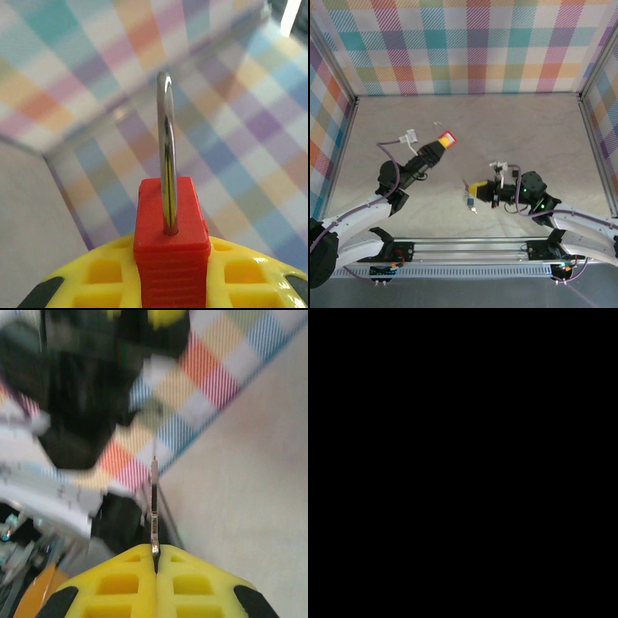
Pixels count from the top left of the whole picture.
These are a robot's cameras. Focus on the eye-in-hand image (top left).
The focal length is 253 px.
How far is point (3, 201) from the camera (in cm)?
52.0
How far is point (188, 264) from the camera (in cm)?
6.8
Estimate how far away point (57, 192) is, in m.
0.76
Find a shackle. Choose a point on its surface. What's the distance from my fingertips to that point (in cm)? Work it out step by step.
Where the fingertips would meet: pixel (172, 250), depth: about 9.3 cm
Shackle: pixel (165, 148), depth: about 6.0 cm
Ahead = object depth - fingertip depth = 6.0 - 9.3 = -3.3 cm
Right of the fingertips: about -0.2 cm
Down from the fingertips: about -3.7 cm
Straight-line distance = sqrt(ahead^2 + right^2 + down^2) = sqrt((-3.3)^2 + (-0.2)^2 + (-3.7)^2) = 5.0 cm
